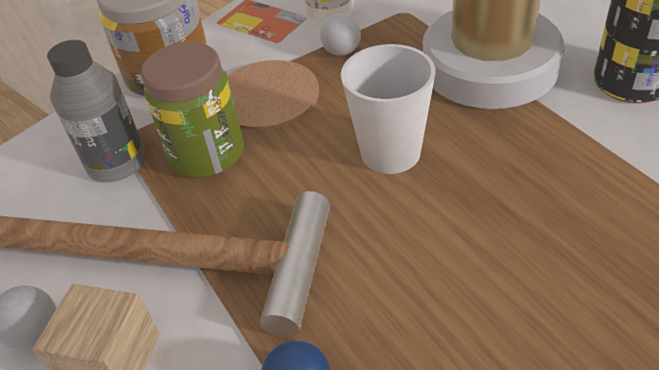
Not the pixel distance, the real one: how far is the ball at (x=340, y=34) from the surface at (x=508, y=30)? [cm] 16 centimetres
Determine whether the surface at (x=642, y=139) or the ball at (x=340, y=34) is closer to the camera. The surface at (x=642, y=139)
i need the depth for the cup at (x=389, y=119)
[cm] 50 centimetres
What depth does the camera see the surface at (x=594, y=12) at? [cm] 68 centimetres
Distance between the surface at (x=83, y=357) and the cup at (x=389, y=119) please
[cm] 26 centimetres
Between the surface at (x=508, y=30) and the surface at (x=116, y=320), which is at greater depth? The surface at (x=508, y=30)
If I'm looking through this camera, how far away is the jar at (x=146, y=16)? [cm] 59 centimetres
